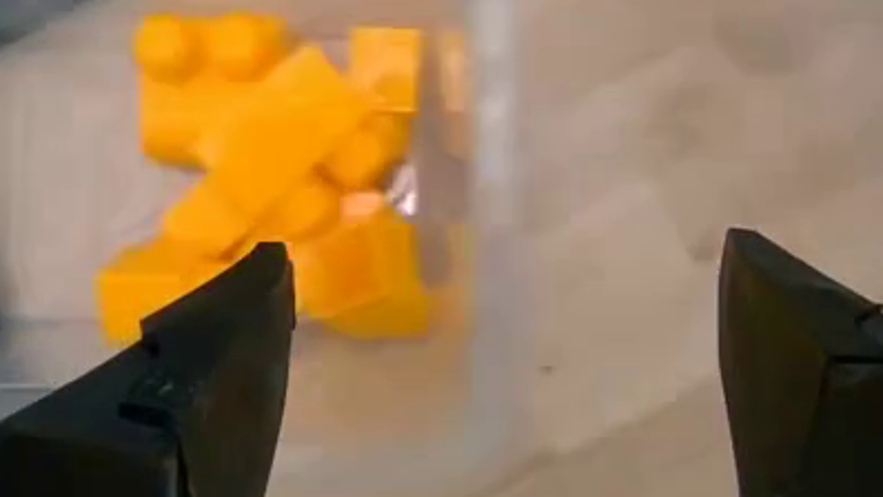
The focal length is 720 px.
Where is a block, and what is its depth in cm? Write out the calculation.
Position in the image: (384, 47)
Edges: (379, 102), (387, 27)
Size in the image = sqrt((387 - 379)^2 + (102 - 27)^2) = 75 px
True size: about 3.4 cm
Distance from the camera = focal length * true size / size in the image = 720 * 3.4 / 75 = 32.6 cm
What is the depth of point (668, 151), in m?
0.334
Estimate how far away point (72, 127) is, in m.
0.360
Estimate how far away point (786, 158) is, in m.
0.329
